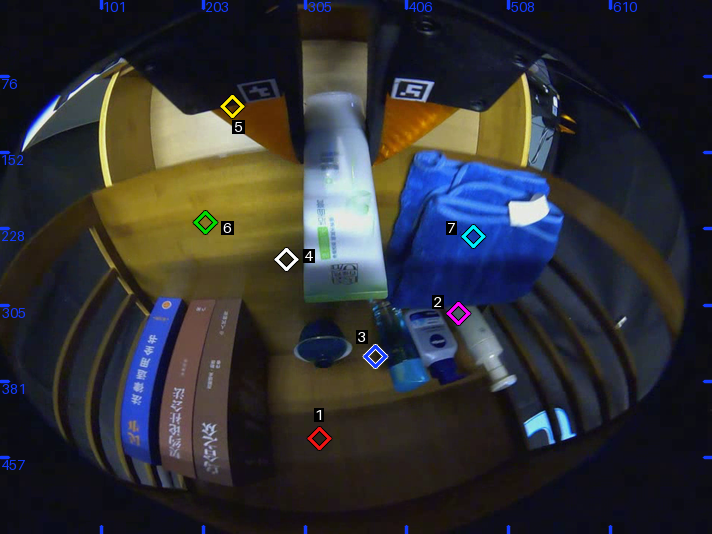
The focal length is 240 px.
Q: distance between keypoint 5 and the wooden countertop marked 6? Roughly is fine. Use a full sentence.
distance from keypoint 5 to the wooden countertop marked 6 is roughly 170 mm
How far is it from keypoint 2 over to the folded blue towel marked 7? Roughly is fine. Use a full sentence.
The distance separating keypoint 2 and the folded blue towel marked 7 is roughly 170 mm.
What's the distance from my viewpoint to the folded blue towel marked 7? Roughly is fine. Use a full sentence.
The range from the camera to the folded blue towel marked 7 is 194 mm.
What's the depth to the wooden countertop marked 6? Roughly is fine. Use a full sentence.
In this image, the depth of the wooden countertop marked 6 is roughly 197 mm.
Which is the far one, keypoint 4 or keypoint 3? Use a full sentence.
Between keypoint 4 and keypoint 3, the one lying at greater depth is keypoint 3.
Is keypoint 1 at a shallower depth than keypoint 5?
no
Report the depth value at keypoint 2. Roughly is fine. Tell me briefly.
The range from the camera to keypoint 2 is 319 mm.
